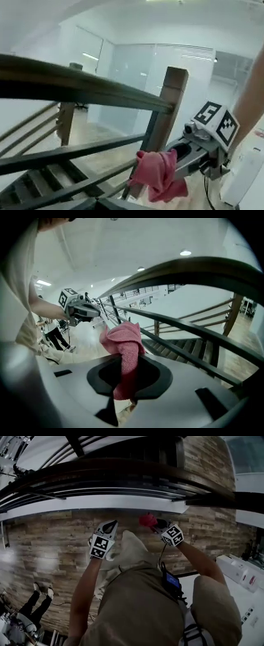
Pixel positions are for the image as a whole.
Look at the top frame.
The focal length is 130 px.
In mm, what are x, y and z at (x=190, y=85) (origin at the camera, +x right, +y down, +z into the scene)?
(1214, -416, 2879)

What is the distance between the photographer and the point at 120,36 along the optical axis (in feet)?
12.657

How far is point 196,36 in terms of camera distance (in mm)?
2880

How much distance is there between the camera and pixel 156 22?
3.336 m

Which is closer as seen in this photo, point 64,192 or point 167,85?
point 64,192

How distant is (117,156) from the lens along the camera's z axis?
224.8 centimetres

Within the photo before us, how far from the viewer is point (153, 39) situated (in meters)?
3.383

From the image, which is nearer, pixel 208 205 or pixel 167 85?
pixel 167 85

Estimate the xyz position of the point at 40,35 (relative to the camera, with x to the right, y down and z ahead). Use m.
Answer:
(-2.348, -2.043, 3.077)

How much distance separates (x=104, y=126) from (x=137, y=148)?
137.9cm

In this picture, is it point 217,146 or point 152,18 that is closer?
point 217,146

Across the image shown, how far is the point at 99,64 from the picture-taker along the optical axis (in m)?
3.693

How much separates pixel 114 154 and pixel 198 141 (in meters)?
2.194

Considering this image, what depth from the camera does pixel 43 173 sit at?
4.854ft

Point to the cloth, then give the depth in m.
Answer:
(158, 175), 0.214 m

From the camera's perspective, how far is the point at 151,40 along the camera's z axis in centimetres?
340.3

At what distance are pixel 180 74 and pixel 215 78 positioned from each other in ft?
18.379

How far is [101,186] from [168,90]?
47.73 inches
